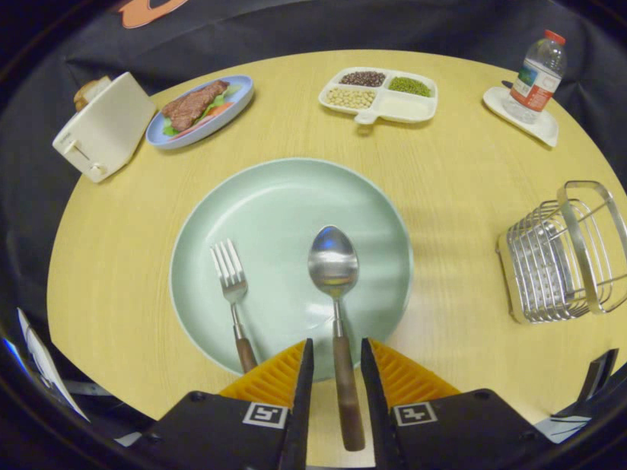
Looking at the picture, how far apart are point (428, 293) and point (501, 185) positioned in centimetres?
16.5

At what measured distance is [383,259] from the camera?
0.182 m

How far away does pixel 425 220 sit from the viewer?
0.203m

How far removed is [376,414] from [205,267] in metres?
0.188

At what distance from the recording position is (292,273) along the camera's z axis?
0.194 meters

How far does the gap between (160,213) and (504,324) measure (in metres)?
0.380

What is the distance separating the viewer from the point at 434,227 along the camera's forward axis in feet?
0.652

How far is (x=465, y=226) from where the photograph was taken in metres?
0.193

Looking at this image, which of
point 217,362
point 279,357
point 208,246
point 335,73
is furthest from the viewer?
point 335,73

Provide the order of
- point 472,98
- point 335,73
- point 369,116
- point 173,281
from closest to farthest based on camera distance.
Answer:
point 173,281 < point 369,116 < point 472,98 < point 335,73

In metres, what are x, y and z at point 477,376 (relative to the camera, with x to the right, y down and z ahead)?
(0.128, 0.134, 0.131)

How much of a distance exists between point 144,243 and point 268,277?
0.173 meters

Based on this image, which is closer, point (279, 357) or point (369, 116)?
point (279, 357)

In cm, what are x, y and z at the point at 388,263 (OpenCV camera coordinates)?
(5.7, 2.5, 18.0)

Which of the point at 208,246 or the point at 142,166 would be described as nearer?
the point at 208,246

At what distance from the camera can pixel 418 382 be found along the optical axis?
8.4 centimetres

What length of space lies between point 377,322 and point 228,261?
0.443 feet

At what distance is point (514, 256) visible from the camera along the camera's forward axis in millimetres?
151

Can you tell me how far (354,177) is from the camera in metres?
0.200

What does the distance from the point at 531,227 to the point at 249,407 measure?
21.5 centimetres

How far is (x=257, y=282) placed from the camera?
194 mm

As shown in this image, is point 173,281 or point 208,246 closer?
point 173,281

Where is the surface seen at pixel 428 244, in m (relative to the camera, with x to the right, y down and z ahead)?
(0.097, 0.009, 0.192)
